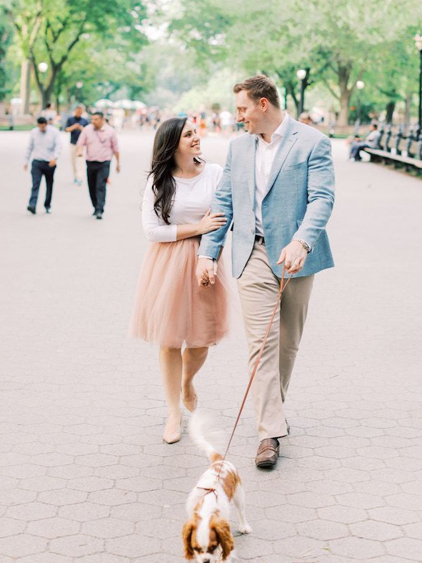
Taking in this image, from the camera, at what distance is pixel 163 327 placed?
4.86 m

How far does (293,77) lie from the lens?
191 feet

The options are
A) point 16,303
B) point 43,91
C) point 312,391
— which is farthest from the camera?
point 43,91

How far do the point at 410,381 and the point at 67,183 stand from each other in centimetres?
1622

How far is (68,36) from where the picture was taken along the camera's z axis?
189ft

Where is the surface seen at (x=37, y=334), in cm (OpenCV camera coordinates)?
(-148, 45, 730)

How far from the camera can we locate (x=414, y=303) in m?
8.62

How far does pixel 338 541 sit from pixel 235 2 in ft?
176

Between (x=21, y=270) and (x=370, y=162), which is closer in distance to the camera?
(x=21, y=270)

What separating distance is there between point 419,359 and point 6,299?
416 centimetres

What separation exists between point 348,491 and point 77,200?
14.2m

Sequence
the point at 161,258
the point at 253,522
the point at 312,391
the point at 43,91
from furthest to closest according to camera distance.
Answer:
the point at 43,91, the point at 312,391, the point at 161,258, the point at 253,522

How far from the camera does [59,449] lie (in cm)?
480

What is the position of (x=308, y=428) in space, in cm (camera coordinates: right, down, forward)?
(59, 88, 517)

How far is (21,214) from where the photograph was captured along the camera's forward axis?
15211 millimetres

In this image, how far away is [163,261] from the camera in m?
4.91

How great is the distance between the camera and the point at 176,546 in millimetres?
3681

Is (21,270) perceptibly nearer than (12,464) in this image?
No

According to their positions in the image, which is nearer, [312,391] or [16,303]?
[312,391]

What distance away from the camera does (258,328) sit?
4.61 m

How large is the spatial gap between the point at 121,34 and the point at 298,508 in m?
56.7

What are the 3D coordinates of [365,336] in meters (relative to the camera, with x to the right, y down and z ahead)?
(1.32, 0.47, 7.32)

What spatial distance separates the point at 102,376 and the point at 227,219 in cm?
198
